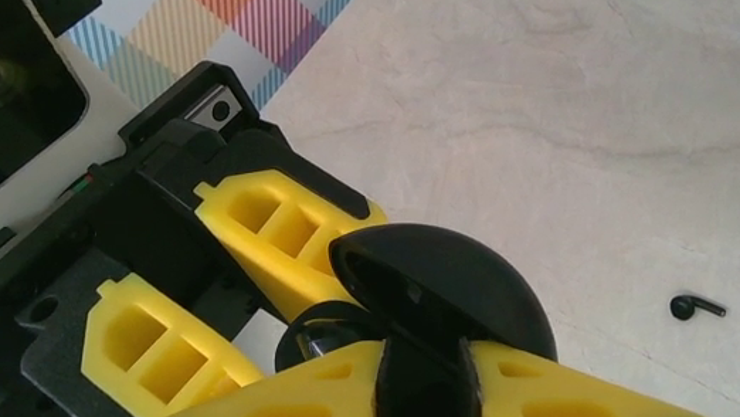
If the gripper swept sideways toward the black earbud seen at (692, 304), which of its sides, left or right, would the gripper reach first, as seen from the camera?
left

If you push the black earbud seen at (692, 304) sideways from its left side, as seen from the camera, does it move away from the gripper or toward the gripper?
away from the gripper

